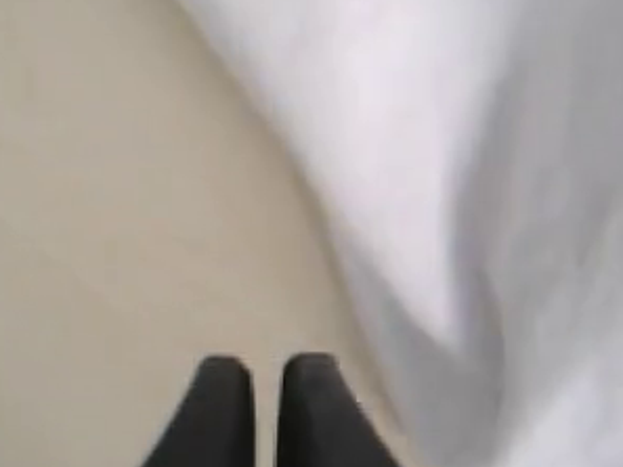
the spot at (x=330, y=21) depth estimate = 172 millimetres.
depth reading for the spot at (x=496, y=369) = 184 millimetres.
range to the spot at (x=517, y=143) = 168 millimetres.
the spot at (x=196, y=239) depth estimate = 202 millimetres.
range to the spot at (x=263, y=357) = 207 millimetres.
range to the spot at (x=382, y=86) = 173 millimetres.
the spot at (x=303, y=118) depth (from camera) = 181 millimetres.
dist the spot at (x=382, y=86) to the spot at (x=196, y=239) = 52 millimetres.
